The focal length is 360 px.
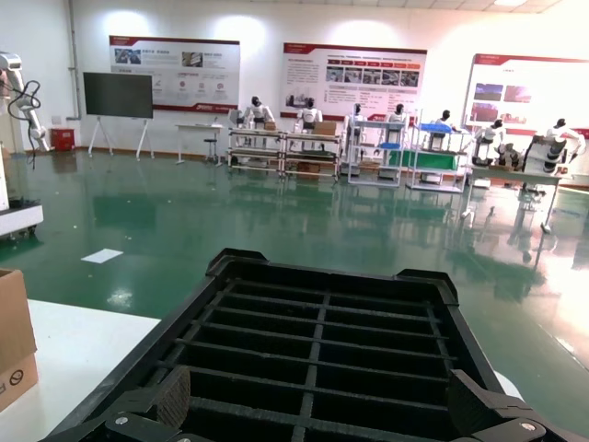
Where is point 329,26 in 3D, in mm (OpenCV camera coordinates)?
(532, -3225, 5860)

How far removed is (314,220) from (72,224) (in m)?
2.292

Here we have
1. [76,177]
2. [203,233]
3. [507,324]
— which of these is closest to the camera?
[507,324]

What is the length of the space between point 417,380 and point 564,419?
1.591 metres

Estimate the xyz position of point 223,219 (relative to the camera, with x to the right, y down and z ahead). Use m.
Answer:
(-0.742, -0.039, 3.659)

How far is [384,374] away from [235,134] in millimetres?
5964

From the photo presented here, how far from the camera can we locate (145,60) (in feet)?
20.343

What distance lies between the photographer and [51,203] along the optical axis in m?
3.794

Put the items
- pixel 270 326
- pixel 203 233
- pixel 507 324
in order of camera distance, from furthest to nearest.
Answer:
pixel 203 233, pixel 507 324, pixel 270 326

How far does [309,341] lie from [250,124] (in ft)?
19.229

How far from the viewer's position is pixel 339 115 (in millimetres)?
6175

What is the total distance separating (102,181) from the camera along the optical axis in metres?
4.825

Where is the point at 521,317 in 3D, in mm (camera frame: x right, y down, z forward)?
(1390, 580, 2207)

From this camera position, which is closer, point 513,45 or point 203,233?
point 203,233

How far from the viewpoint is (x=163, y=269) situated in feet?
8.289

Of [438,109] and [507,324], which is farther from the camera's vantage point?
[438,109]

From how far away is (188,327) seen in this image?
41.5cm

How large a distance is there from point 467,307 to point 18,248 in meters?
3.205

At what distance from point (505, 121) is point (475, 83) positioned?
76.6 centimetres

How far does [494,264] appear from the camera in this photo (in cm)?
299.7

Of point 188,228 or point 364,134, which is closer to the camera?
point 188,228

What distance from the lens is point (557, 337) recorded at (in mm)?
2021

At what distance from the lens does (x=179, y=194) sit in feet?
14.556
